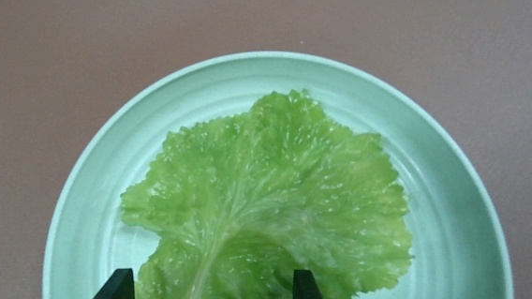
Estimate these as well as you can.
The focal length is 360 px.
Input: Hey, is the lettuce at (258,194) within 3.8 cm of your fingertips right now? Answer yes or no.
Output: no
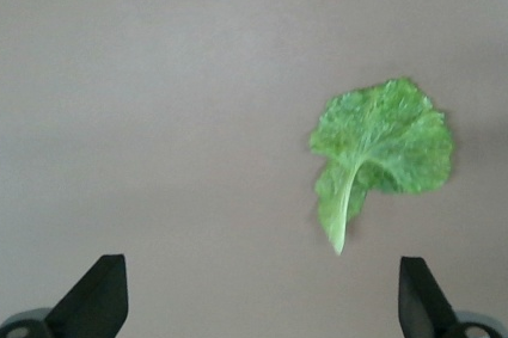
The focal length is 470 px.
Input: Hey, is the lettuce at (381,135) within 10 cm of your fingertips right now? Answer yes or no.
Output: no
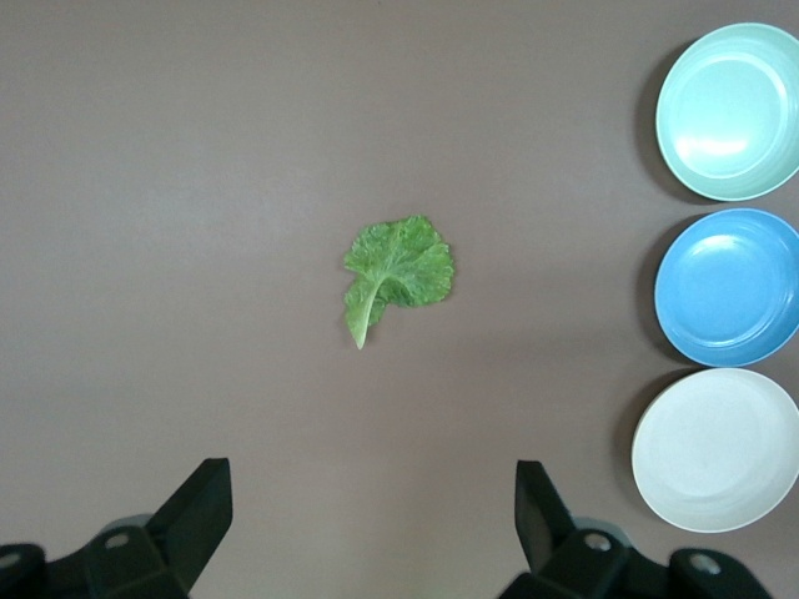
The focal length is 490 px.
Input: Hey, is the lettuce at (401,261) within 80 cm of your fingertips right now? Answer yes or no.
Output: yes
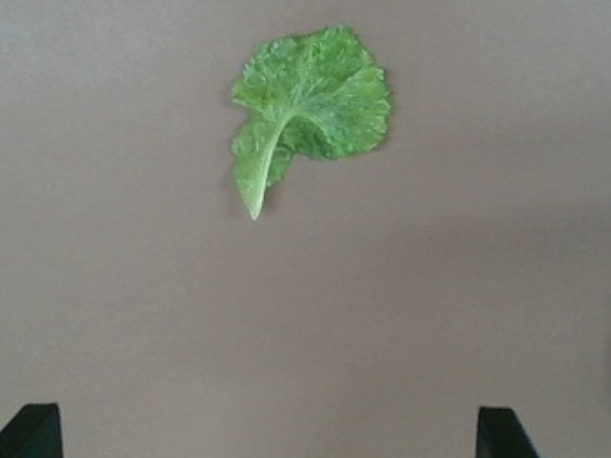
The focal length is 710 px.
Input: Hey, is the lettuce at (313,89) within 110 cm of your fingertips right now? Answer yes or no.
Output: yes
